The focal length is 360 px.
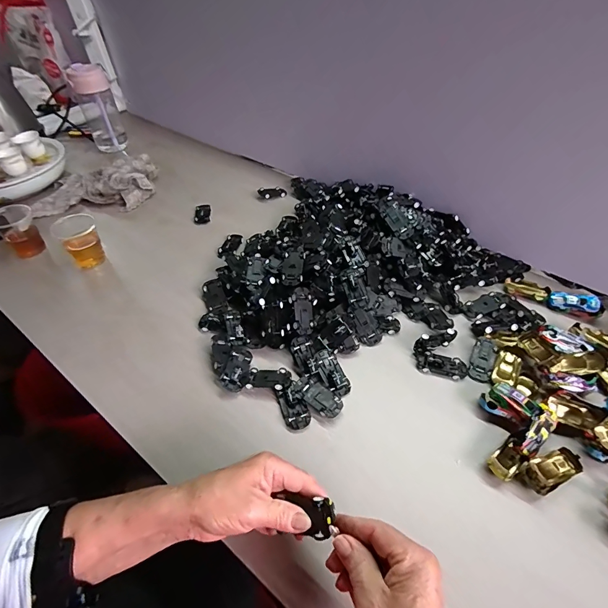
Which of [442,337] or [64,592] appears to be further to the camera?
[442,337]

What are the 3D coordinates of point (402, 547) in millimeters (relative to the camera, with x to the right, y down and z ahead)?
(71, 176, 256)

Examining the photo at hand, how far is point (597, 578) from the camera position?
0.332 meters

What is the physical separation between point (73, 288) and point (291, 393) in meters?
0.434

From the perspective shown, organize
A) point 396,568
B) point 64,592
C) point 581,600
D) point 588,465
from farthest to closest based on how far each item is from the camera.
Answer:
point 588,465 > point 581,600 > point 64,592 > point 396,568

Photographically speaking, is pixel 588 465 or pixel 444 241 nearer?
pixel 588 465

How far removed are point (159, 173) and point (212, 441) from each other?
2.128 feet

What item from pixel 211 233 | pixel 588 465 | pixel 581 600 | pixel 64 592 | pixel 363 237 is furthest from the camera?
pixel 211 233

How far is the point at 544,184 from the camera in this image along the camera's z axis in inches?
37.94

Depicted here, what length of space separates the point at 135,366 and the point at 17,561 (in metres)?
0.251

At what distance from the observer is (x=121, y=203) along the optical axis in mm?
736

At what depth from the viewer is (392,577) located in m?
0.250

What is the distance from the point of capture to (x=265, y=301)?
1.605 feet

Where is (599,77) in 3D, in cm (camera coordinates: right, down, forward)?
(66.9, -51.3, 80.5)

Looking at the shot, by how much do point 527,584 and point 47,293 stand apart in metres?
0.754

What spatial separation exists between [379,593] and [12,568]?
28.0 centimetres

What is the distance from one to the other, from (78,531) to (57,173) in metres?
0.765

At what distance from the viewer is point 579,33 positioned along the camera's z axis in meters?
0.750

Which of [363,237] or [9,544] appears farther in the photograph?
[363,237]

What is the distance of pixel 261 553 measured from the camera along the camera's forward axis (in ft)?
1.094

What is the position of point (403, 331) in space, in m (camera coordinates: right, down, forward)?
(0.147, 0.041, 0.523)

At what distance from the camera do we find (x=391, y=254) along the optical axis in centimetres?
55.0

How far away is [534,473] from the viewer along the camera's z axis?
364 millimetres
